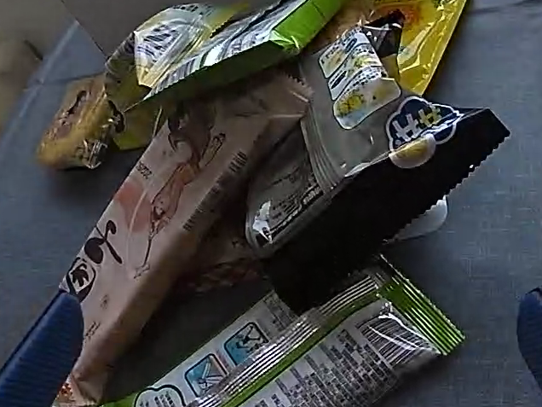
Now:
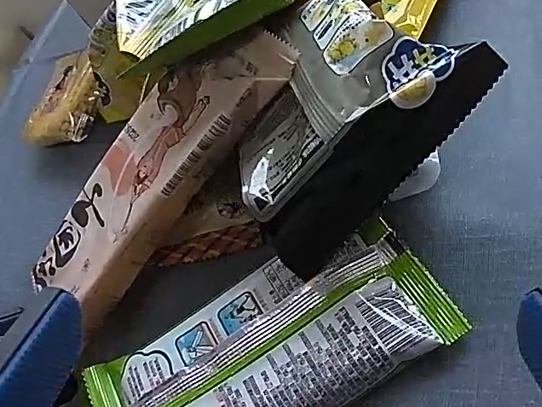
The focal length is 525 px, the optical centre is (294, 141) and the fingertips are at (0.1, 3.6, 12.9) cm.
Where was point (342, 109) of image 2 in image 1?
[344, 163]
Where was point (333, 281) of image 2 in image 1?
[334, 307]
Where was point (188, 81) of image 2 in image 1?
[199, 120]
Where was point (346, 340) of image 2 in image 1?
[350, 358]
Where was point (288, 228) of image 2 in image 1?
[289, 265]
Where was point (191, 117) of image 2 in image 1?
[207, 154]
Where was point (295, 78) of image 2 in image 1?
[306, 120]
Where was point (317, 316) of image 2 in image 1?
[320, 340]
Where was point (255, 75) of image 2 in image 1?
[270, 112]
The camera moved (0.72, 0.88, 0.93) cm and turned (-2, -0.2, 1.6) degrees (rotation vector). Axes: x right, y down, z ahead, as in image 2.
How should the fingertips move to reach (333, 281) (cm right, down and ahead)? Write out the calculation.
Match in image 1: (334, 307)
Lens distortion: small
Corrected for the turn = (334, 307) rotated by (2, 0.2, -1.6) degrees = (340, 286)
Parallax in x = 340 - 333 = 7 px, too small to triangulate
Depth: about 19.1 cm
Right of the camera = (x - centre x) * depth / focal length = (333 - 294) * 19.1 / 525 = 1.4 cm
Down from the camera = (y - centre y) * depth / focal length = (281 - 141) * 19.1 / 525 = 5.1 cm
Offset = (right, down, depth) - fingertips = (1.4, 5.1, 19.1) - (0.1, 3.6, 12.9) = (1.3, 1.5, 6.2) cm
Would the fingertips close on that exact spot? no
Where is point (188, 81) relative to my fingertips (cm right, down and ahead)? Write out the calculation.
Match in image 1: (199, 120)
Lens distortion: small
Corrected for the turn = (199, 120) rotated by (2, 0.2, -1.6) degrees = (200, 104)
Parallax in y = 104 - 81 = 23 px
Pixels from centre = 104 - 141 = -37 px
Depth = (focal length * move down - pixels from centre * move ahead) / parallax = (525 * 0.88 - (-37) * 0.93) / 23 = (462 - (-34.41)) / 23 = 496.41 / 23 = 21.6 cm
Right of the camera = (x - centre x) * depth / focal length = (188 - 294) * 21.6 / 525 = -4.4 cm
Down from the camera = (y - centre y) * depth / focal length = (81 - 141) * 21.6 / 525 = -2.5 cm
Offset = (right, down, depth) - fingertips = (-4.4, -2.5, 21.6) - (0.1, 3.6, 12.9) = (-4.5, -6.1, 8.7) cm
Would the fingertips close on that exact spot? no
